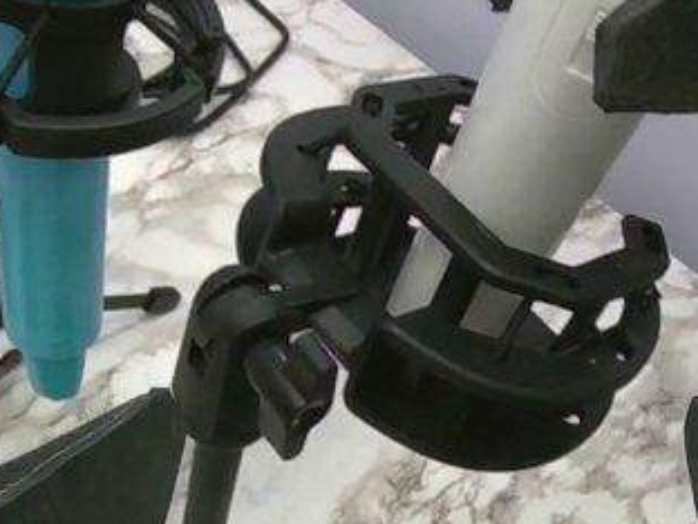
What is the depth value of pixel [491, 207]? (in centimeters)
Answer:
Pixel [491, 207] appears at a camera distance of 18.2 cm.
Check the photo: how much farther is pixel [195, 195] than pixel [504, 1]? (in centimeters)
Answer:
From the camera, pixel [195, 195] is more distant than pixel [504, 1] by 41.4 cm.
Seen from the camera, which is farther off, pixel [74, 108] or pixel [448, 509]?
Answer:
When pixel [74, 108] and pixel [448, 509] are compared by camera distance, the farther is pixel [448, 509].
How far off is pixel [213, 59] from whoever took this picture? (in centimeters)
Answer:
The camera sees pixel [213, 59] at a depth of 24.4 cm.
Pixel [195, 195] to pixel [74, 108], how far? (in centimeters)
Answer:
distance from pixel [195, 195] to pixel [74, 108] is roughly 37.4 cm
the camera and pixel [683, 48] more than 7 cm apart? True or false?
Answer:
True
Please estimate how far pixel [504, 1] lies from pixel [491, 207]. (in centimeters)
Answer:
The distance of pixel [504, 1] from pixel [491, 207] is about 4.7 cm.
